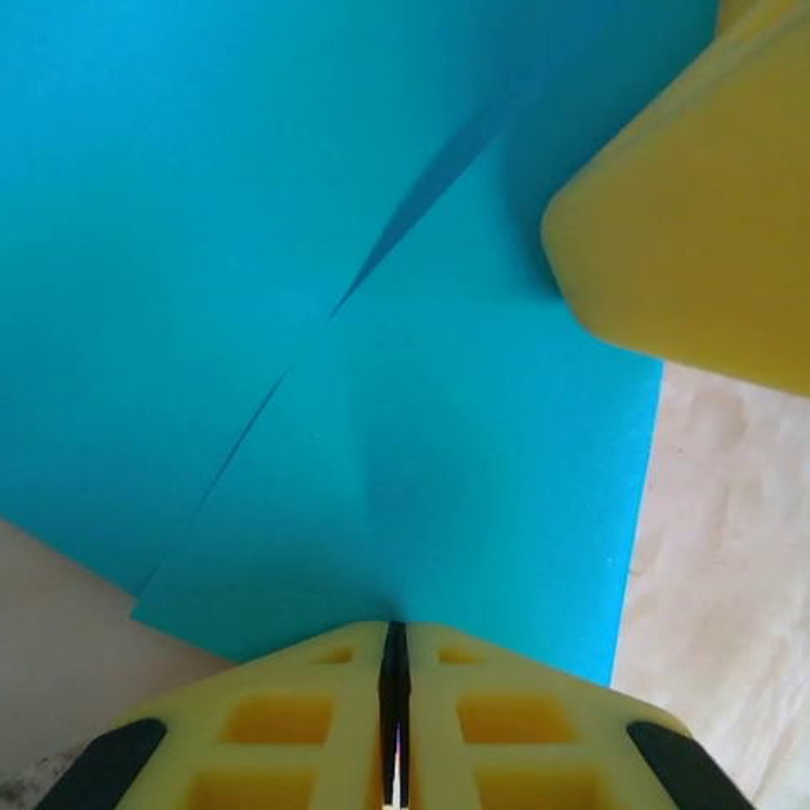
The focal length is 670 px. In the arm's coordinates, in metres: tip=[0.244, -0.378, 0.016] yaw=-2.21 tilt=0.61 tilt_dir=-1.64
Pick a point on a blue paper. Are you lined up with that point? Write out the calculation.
Blue paper: pixel (198, 253)
Where the gripper would land if lowered straight down: (390, 647)
Offset right in the picture ≈ -0.026 m
Offset up in the picture ≈ 0.054 m
Picture right, in the arm's axes = (cos(yaw), sin(yaw)) = (cos(-2.21), sin(-2.21)) = (-0.597, -0.803)
Picture up, in the arm's axes = (-sin(yaw), cos(yaw)) = (0.803, -0.597)
Move = offset right × picture right + offset up × picture up = -0.026 × (-0.597, -0.803) + 0.054 × (0.803, -0.597) = (0.059, -0.011) m
New position = tip + move = (0.244, -0.378) + (0.059, -0.011) = (0.303, -0.389) m
Length of the move = √(0.059² + (-0.011)²) = 0.060 m
Lined up (within 0.02 m)? 0.060 ≥ 0.02, so no
